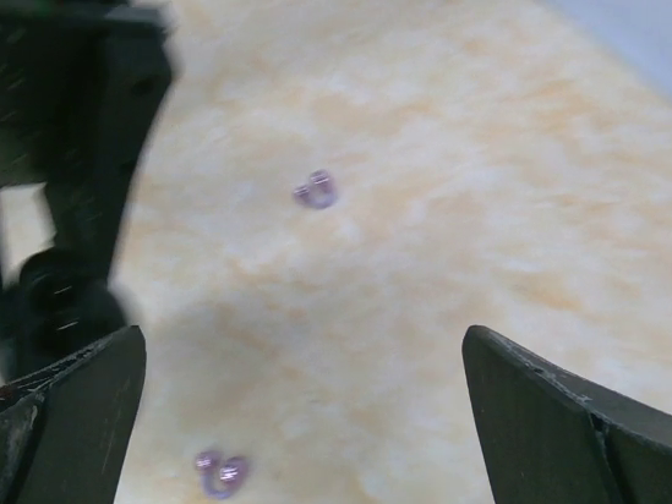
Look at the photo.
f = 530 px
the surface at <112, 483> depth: 120mm
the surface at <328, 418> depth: 333mm
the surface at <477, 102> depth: 491mm
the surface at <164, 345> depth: 349mm
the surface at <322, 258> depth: 393mm
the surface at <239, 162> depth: 434mm
